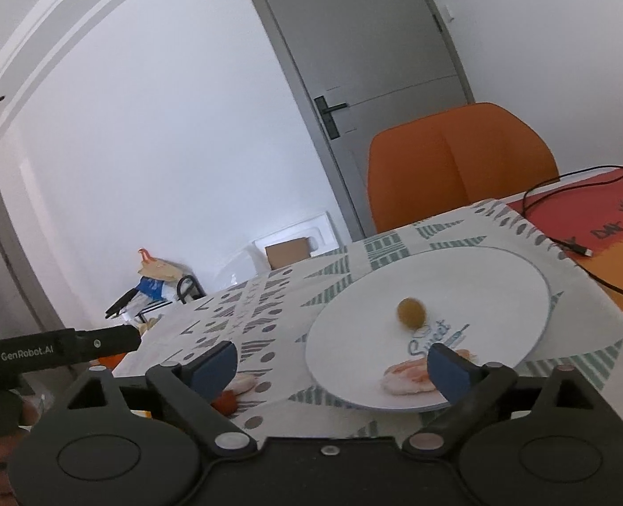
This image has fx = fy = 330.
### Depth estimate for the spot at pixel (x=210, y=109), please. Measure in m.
I'd estimate 1.635m.

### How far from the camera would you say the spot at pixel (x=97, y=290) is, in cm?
Estimated at 216.3cm.

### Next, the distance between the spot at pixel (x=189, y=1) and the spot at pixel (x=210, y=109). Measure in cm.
I'd say 72.0cm.

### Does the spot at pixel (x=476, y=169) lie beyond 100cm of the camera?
Nope

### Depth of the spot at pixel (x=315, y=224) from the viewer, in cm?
About 178.0cm.

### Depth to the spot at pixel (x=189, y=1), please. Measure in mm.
The depth is 1400mm.

